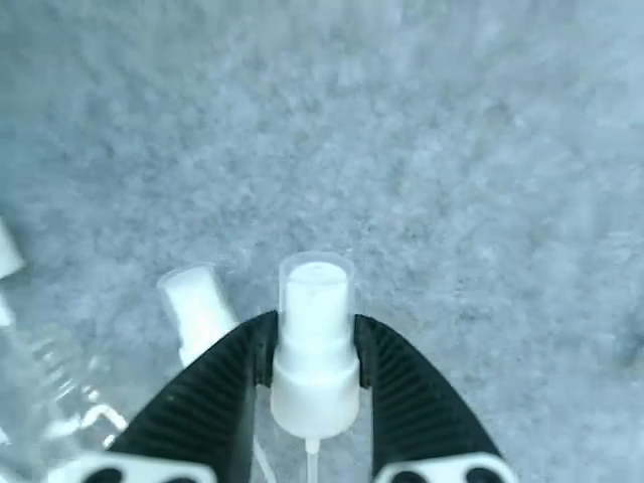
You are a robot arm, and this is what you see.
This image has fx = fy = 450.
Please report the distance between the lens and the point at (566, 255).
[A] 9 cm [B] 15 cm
[B]
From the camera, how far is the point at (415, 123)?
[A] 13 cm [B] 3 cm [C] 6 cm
[A]
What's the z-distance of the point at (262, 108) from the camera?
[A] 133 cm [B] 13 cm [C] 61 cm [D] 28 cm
[B]
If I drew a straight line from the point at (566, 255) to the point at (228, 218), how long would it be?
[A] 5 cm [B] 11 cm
[B]
